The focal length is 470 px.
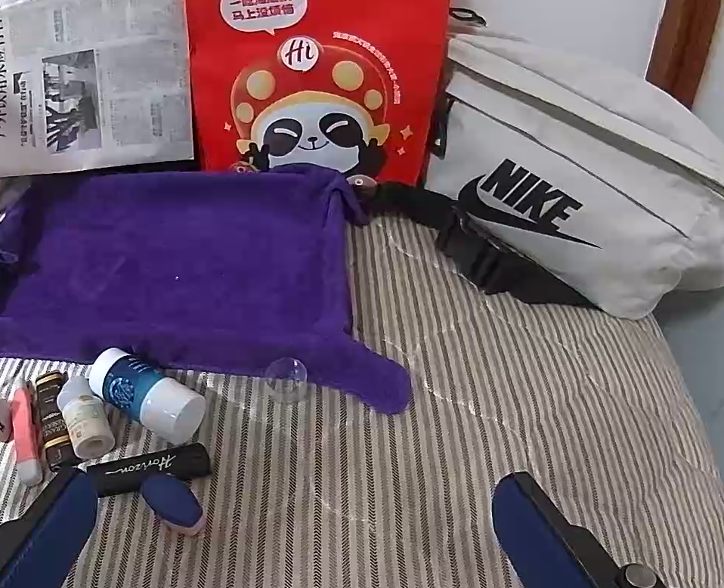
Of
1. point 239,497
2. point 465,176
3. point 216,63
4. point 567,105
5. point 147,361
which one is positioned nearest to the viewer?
point 239,497

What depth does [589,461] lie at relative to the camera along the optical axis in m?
0.29

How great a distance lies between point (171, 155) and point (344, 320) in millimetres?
260

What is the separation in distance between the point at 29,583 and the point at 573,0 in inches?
24.79

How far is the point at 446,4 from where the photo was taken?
0.35 metres

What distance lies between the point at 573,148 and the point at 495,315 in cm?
16.1

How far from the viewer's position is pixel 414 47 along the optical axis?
1.225 feet

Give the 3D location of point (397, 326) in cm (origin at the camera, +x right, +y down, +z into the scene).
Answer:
(2.8, 2.5, 36.1)

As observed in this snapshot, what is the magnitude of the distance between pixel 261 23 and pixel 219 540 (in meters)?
0.40

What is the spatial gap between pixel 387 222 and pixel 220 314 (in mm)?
197

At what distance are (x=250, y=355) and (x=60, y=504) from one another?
22.0 centimetres

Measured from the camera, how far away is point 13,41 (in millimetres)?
312

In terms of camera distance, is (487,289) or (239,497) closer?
(239,497)

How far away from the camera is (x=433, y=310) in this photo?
37.9 cm

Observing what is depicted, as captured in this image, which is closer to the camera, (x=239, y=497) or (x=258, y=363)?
(x=239, y=497)

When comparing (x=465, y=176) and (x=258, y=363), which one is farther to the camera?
(x=465, y=176)

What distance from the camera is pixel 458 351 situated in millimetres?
349

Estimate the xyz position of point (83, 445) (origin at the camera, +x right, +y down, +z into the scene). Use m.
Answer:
(-0.166, 0.090, 0.232)

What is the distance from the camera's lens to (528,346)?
0.36m

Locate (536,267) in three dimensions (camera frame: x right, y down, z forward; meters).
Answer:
(0.154, -0.025, 0.387)

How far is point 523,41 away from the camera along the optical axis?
35.8 cm

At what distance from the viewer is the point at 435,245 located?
436mm

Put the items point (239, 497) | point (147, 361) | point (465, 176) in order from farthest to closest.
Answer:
point (465, 176)
point (147, 361)
point (239, 497)
